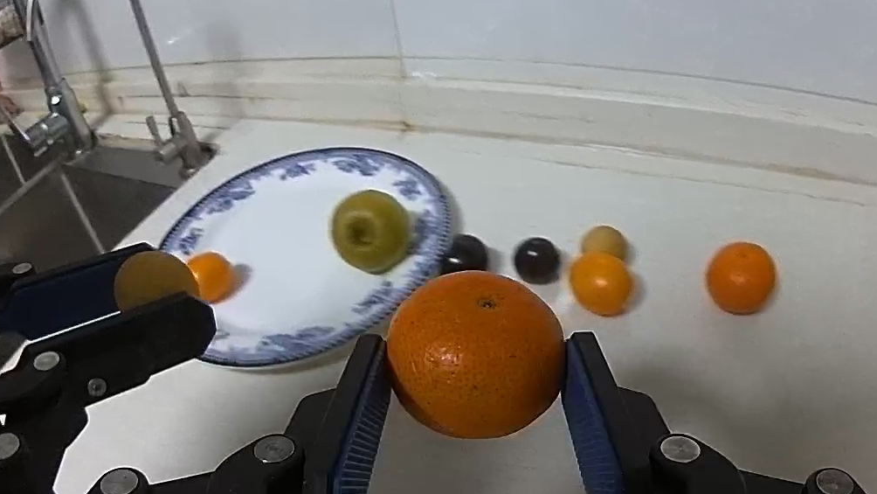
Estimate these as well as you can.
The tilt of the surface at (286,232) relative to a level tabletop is 3°.
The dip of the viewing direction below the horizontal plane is 41°.
